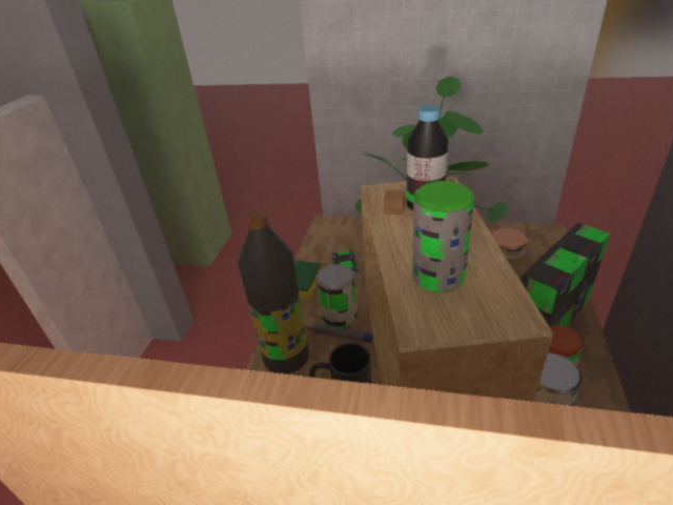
is the can at pixel [442, 235] nearer to camera compared to the box at pixel [566, 274]
Format: JSON
Answer: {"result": true}
How far does the bottle at pixel [272, 297] lie from the point of view of this shot in cm? Format: JSON
Answer: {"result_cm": 72.2}
The point at [306, 264] further away than the point at [16, 144]? Format: JSON
Answer: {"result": false}
in the picture how much farther away the point at [42, 16] is than the point at [514, 250]
I need it in cm. Format: JSON
Answer: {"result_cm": 27.1}
At what distance from the camera does the point at [282, 314] appear in cm? Format: JSON
Answer: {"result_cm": 74.7}
